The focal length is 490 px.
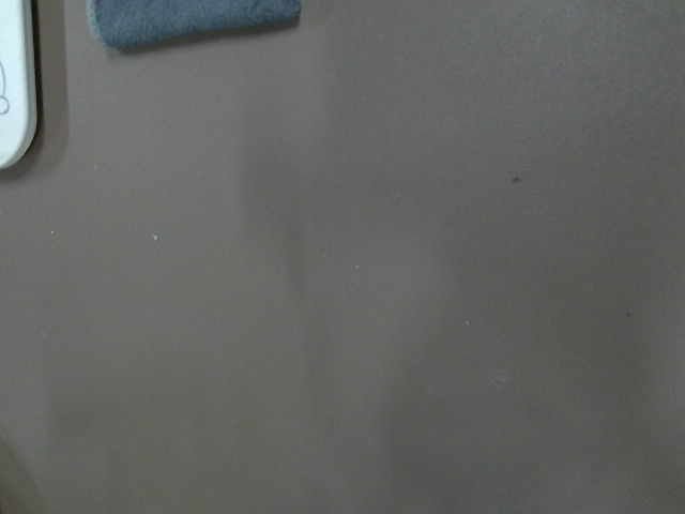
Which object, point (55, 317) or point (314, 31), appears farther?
point (55, 317)

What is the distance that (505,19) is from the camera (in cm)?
22.0

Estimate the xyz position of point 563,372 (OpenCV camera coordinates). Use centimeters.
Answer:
(9.9, 5.3, 22.3)

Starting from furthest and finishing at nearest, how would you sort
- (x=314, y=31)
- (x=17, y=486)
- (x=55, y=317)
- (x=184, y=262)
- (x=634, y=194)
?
(x=17, y=486)
(x=55, y=317)
(x=184, y=262)
(x=314, y=31)
(x=634, y=194)

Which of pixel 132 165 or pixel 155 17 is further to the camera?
pixel 132 165

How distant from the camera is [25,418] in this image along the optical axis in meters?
0.336

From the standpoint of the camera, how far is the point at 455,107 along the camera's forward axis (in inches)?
9.04

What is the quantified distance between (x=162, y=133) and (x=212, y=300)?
0.325ft

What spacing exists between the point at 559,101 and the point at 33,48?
30.6 centimetres

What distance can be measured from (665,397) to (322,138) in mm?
195

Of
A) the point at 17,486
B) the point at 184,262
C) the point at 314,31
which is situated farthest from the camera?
the point at 17,486

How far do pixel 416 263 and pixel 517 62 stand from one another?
0.331 ft

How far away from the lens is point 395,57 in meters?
0.236

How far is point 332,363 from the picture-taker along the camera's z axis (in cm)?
25.8

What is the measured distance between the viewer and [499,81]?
223 mm

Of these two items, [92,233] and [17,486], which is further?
[17,486]

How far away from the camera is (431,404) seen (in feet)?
0.794

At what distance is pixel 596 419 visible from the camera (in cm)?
22.0

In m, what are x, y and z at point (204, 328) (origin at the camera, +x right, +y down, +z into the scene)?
(-0.079, 0.042, 0.283)

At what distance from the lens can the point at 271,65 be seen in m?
0.256

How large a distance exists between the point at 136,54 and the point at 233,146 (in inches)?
3.25

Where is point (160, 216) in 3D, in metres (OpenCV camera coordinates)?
(-0.106, -0.022, 0.287)

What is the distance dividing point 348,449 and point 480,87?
19.0cm
